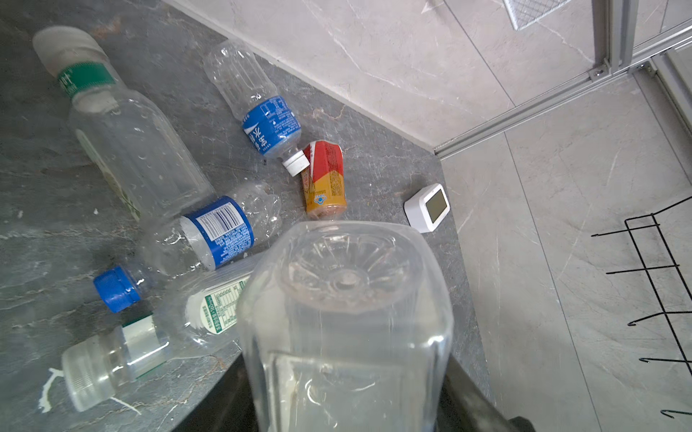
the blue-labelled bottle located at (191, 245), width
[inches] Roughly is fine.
Around 2 in across.
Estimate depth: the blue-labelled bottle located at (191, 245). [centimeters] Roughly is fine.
20 cm.
